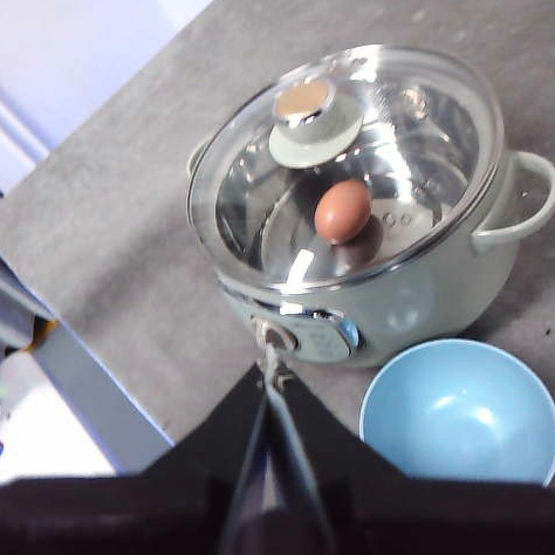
Q1. gripper aperture needed for the brown egg?
(A) 55 mm
(B) 111 mm
(C) 27 mm
A1. A

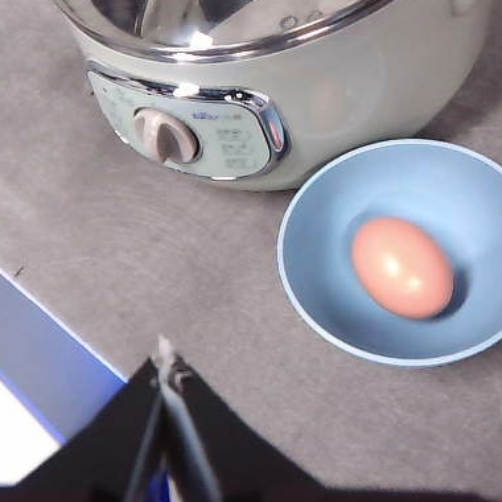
Q2. gripper aperture needed for the egg?
(A) 59 mm
(B) 168 mm
(C) 35 mm
(D) 99 mm
A2. A

